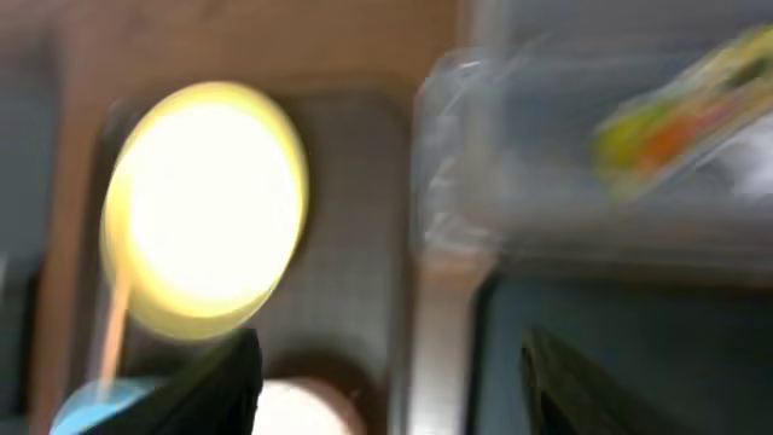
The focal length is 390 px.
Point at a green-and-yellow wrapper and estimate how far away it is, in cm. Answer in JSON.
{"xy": [683, 115], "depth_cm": 22.7}
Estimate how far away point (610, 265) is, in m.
0.24
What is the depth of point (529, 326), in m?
0.25
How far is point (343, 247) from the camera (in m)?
0.29
